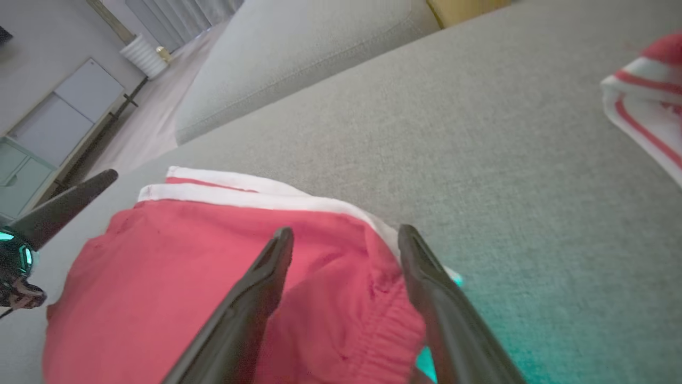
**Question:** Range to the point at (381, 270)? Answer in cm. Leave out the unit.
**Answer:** 11.1

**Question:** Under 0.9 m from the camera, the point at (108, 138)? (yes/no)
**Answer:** no

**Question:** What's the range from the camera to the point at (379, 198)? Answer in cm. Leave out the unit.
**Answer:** 15.1

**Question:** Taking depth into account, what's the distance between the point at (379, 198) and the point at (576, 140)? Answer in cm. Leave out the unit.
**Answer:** 10.0

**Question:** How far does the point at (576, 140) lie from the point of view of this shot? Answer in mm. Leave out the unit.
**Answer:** 124

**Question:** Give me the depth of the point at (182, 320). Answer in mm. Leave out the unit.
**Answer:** 139

